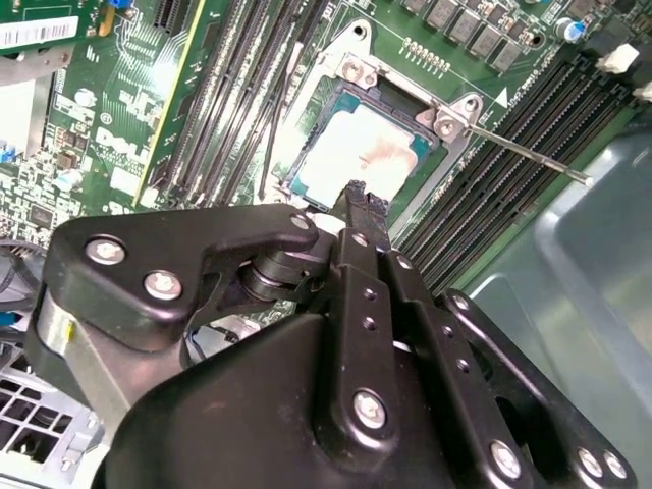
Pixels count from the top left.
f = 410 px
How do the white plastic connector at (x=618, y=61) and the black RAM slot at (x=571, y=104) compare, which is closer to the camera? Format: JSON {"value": "white plastic connector"}
